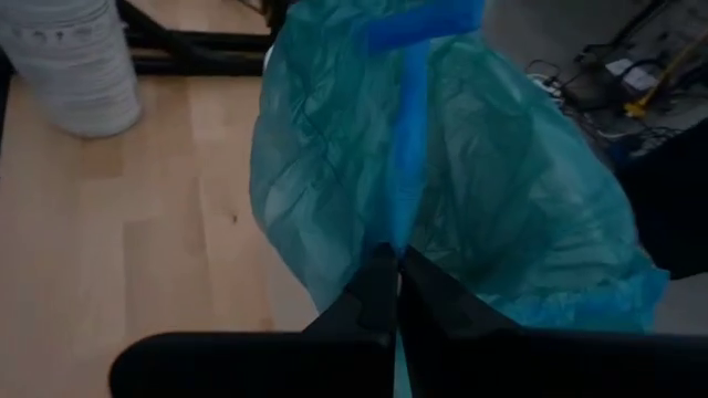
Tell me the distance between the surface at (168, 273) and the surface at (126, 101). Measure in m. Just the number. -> 0.215
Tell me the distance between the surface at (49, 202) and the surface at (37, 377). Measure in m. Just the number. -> 0.186
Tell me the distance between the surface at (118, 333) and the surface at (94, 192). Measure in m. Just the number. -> 0.172
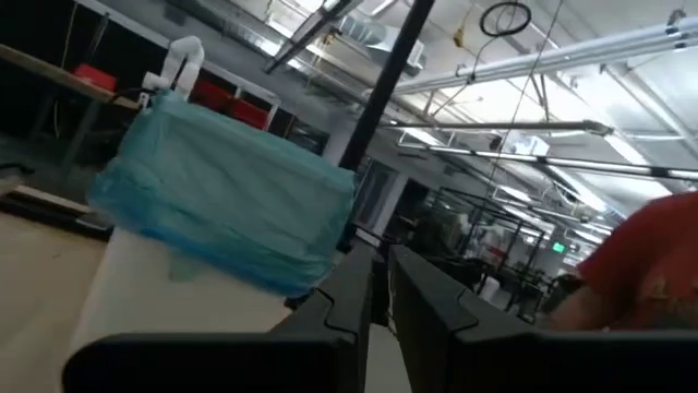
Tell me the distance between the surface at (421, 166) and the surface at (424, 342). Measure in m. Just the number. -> 5.411
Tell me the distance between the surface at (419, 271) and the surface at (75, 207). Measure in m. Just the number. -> 0.889
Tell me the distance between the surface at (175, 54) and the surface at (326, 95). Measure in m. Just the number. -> 3.197
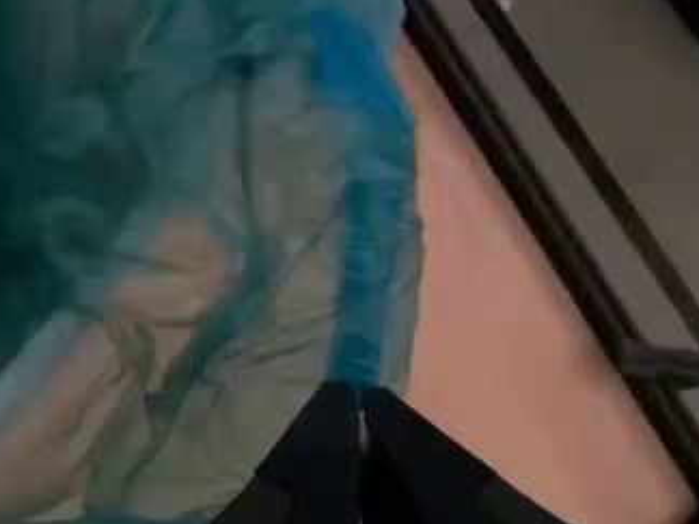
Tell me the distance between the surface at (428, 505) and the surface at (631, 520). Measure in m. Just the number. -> 0.466
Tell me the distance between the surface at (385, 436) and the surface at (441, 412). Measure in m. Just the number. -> 0.378
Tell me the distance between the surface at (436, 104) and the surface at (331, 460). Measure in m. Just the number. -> 0.508
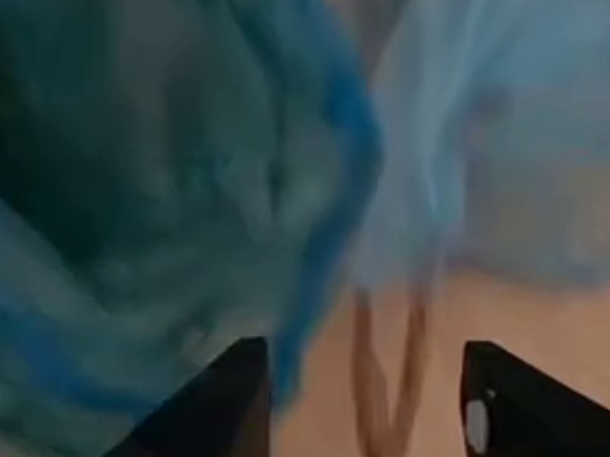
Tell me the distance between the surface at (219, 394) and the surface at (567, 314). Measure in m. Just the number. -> 0.424
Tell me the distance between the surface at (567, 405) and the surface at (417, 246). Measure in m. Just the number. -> 0.289
